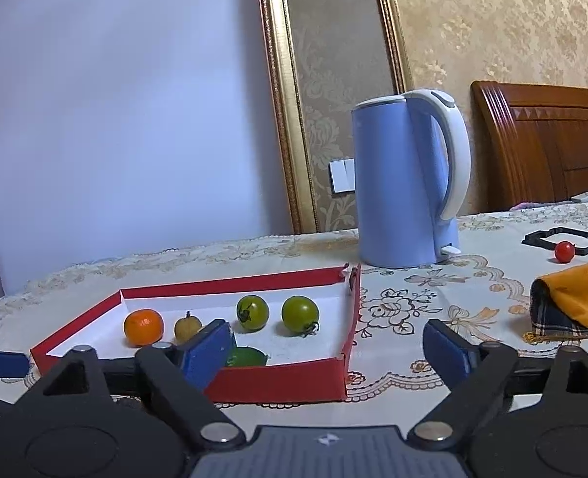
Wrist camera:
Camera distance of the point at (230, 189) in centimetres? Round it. 110cm
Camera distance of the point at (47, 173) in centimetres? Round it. 107cm
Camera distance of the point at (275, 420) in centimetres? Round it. 22cm
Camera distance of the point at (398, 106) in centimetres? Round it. 44cm
